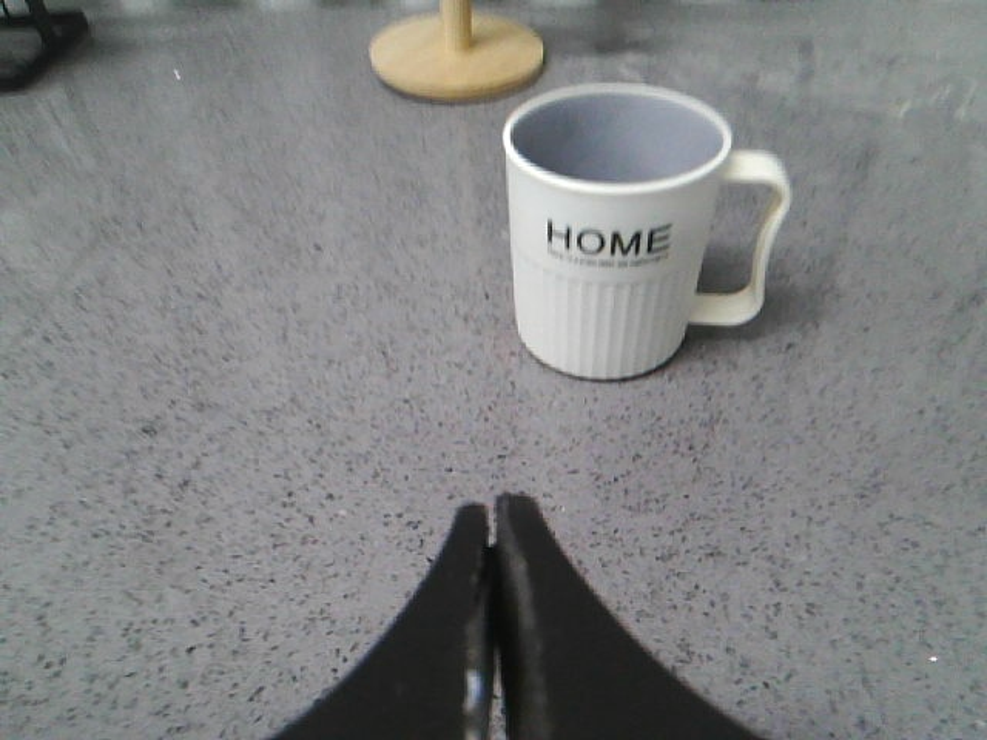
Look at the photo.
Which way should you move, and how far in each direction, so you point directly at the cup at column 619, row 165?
Right 2.1 inches, then up 1.3 inches
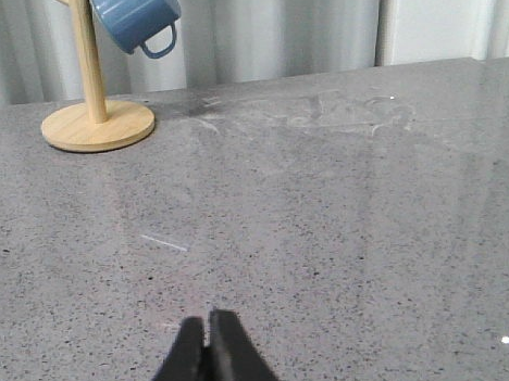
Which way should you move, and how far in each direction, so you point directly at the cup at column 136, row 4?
Left 2.5 inches, then up 3.0 inches
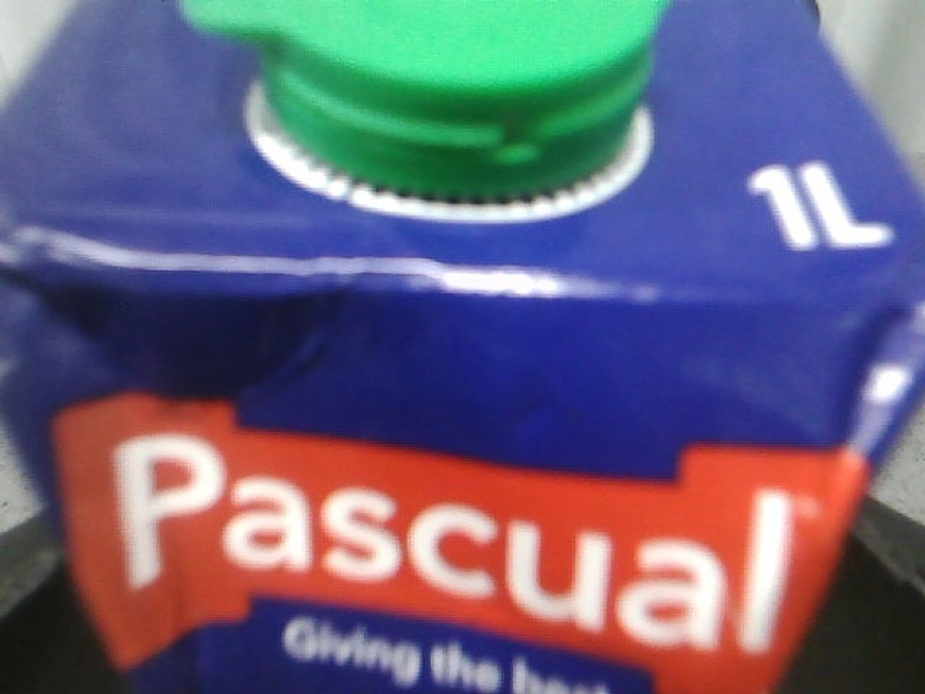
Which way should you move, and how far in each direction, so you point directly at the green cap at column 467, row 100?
Right 0.0 inches, then up 2.7 inches
